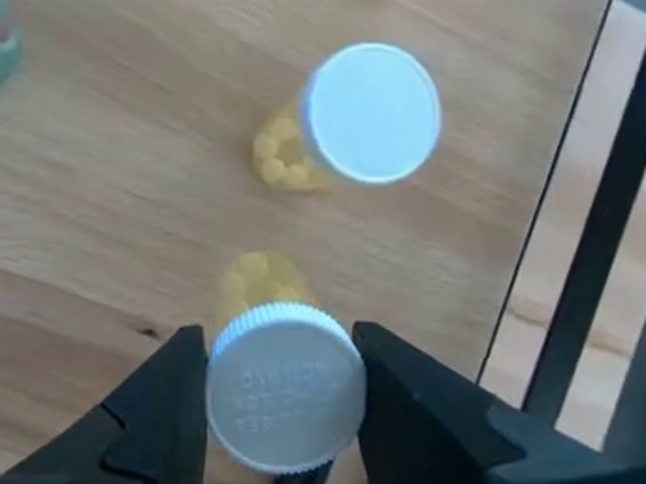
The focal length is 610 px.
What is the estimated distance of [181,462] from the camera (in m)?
0.074

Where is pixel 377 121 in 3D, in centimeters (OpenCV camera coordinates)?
(1.0, -2.3, 11.8)

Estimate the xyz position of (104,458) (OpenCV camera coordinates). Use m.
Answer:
(-0.022, 0.022, 0.059)

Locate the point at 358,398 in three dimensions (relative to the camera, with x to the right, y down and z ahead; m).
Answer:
(0.005, 0.024, 0.094)

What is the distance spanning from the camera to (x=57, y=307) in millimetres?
291

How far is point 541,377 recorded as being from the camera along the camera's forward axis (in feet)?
0.546

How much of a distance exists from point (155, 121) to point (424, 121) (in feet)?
0.256

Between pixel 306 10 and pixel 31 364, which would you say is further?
pixel 31 364

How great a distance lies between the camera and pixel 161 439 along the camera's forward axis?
0.209ft

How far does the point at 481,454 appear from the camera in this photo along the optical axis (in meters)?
0.066

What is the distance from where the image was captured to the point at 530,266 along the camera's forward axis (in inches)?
14.63

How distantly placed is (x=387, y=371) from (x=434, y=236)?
4.28 inches

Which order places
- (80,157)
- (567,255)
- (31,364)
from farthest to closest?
(567,255) > (31,364) > (80,157)

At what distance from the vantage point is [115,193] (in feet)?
0.525

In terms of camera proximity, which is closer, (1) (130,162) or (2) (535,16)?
(1) (130,162)

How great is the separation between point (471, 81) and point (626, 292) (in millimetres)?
261

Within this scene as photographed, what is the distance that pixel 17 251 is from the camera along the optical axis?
15.2 centimetres

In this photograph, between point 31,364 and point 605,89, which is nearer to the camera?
point 31,364

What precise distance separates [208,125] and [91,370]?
18.4 centimetres

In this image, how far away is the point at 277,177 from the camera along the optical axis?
17.3cm

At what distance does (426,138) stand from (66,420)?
0.833 feet

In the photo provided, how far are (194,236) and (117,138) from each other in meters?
0.034

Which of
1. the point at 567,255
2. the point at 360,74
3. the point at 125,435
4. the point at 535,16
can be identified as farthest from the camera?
the point at 567,255
